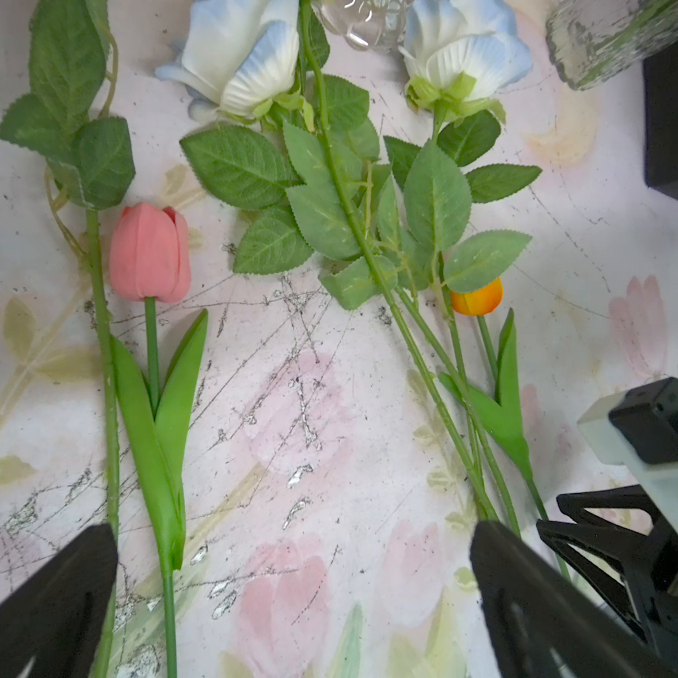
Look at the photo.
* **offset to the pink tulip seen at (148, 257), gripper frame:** 6 cm to the left, 4 cm up, 10 cm forward
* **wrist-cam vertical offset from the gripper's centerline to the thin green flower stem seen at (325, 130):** 9 cm up
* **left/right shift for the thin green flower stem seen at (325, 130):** 2 cm to the right
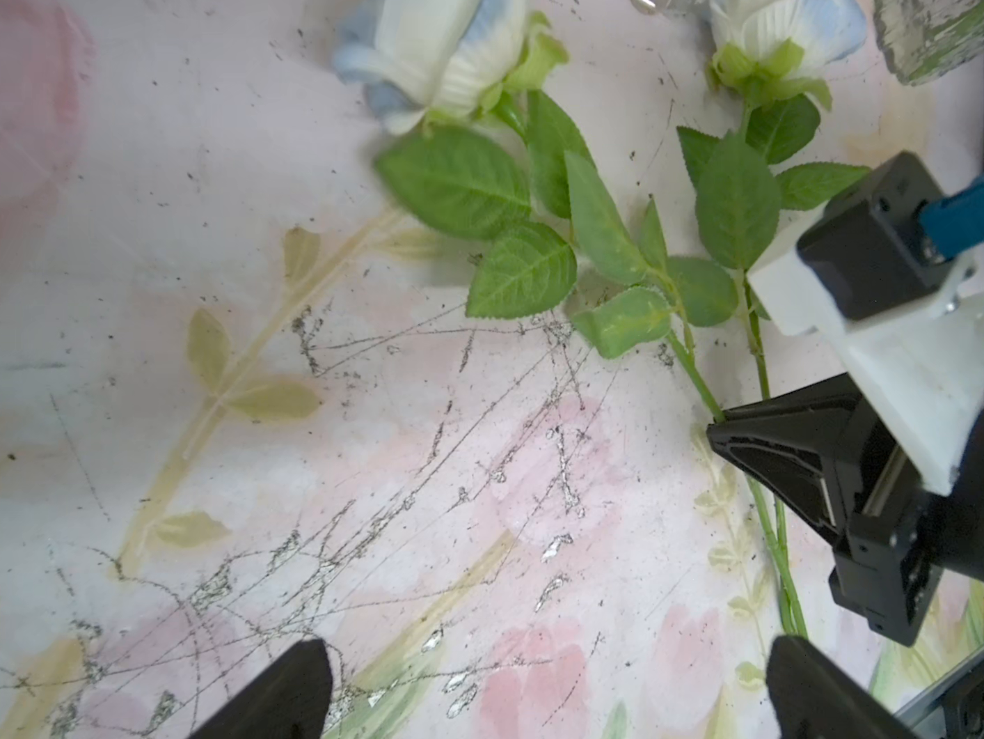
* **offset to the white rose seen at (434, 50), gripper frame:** 4 cm to the left, 12 cm up, 15 cm forward
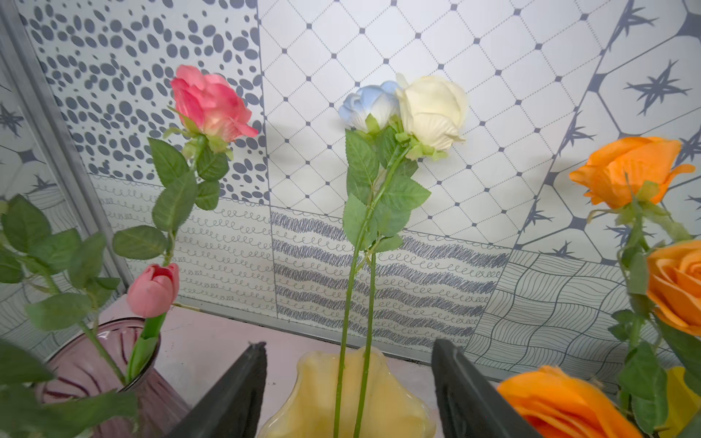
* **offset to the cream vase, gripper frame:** 5 cm to the right, 18 cm down, 7 cm forward
